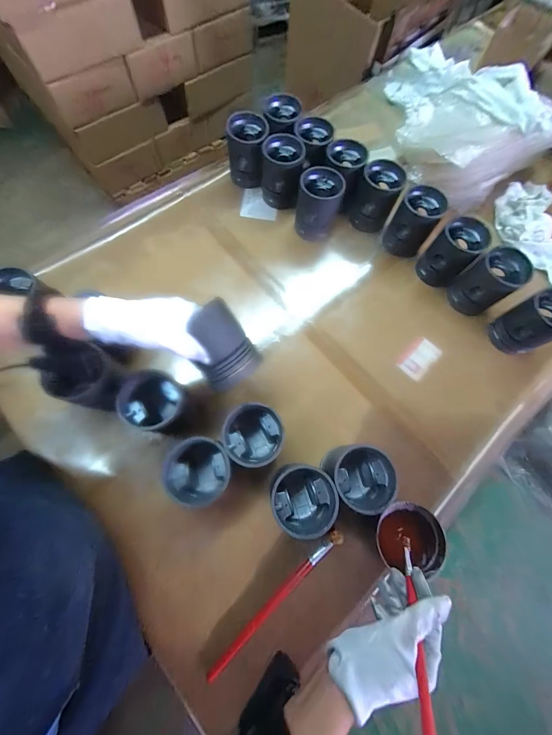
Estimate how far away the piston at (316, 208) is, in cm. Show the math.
Opposite edges: (325, 166), (313, 240)
Actual size ≈ 16.8 cm
Apparent size = √((325 - 313)² + (240 - 166)²) = 75 px
Focal length ≈ 270 px
Distance from the camera = focal length × actual size / apparent size = 270 × 16.8 / 75 = 60.5 cm
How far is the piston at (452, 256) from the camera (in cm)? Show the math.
Opposite edges: (422, 281), (481, 221)
Actual size ≈ 18.0 cm
Apparent size = √((481 - 422)² + (281 - 221)²) = 84 px
Distance from the camera = focal length × actual size / apparent size = 270 × 18.0 / 84 = 57.9 cm
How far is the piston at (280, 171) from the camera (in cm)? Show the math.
Opposite edges: (284, 133), (282, 210)
Actual size ≈ 17.8 cm
Apparent size = √((284 - 282)² + (210 - 133)²) = 77 px
Distance from the camera = focal length × actual size / apparent size = 270 × 17.8 / 77 = 62.4 cm
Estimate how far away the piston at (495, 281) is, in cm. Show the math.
Opposite edges: (450, 305), (526, 256)
Actual size ≈ 18.7 cm
Apparent size = √((526 - 450)² + (305 - 256)²) = 90 px
Distance from the camera = focal length × actual size / apparent size = 270 × 18.7 / 90 = 56.1 cm
